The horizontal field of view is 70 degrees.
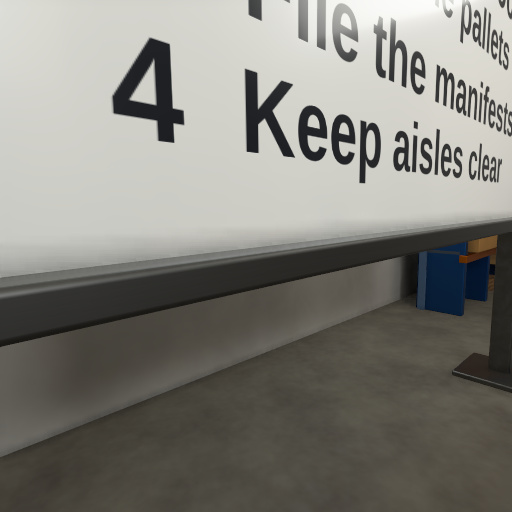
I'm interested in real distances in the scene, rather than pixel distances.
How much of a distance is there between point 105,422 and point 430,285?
8.924ft

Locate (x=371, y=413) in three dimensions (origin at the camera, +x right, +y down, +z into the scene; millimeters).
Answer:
(517, 705, 1624)

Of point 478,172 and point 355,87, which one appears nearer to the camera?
point 355,87

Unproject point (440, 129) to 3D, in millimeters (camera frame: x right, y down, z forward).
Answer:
(561, -385, 1103)

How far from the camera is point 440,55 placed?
105.8 cm

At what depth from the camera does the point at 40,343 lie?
143.5 cm

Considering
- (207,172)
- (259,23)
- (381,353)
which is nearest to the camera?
(207,172)

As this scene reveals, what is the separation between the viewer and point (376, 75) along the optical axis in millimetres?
832

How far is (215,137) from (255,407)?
4.748ft

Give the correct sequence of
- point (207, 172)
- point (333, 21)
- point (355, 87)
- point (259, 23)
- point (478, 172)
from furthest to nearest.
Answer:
point (478, 172), point (355, 87), point (333, 21), point (259, 23), point (207, 172)

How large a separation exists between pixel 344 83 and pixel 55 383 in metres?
1.523

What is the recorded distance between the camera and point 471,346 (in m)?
2.368

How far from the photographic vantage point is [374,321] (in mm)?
2912

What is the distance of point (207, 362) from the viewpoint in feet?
6.599

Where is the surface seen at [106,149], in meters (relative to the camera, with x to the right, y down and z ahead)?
(-0.180, -0.128, 0.437)

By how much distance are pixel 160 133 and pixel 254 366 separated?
1.835 metres

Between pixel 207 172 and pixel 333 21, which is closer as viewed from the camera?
pixel 207 172

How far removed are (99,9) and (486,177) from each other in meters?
1.508

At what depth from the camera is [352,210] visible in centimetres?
81.2

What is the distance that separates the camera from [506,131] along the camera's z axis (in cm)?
158.5

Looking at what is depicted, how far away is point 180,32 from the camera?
49.0 cm

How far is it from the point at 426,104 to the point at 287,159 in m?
0.616

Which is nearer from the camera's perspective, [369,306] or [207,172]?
[207,172]
